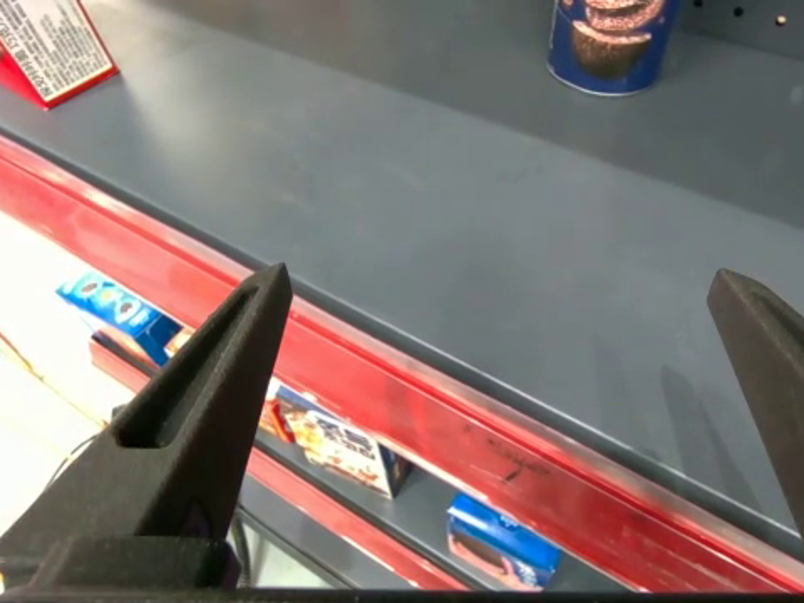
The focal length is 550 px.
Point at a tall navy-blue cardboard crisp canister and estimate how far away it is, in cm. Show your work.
Location: (610, 32)
Edge pixels: (550, 47), (665, 47)
Apparent size = 665 - 550 = 115 px
True size ~ 6.3 cm
Depth = focal length * true size / apparent size = 550 * 6.3 / 115 = 30.1 cm
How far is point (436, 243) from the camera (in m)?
0.24
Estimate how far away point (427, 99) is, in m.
0.30
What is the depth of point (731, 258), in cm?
23.3
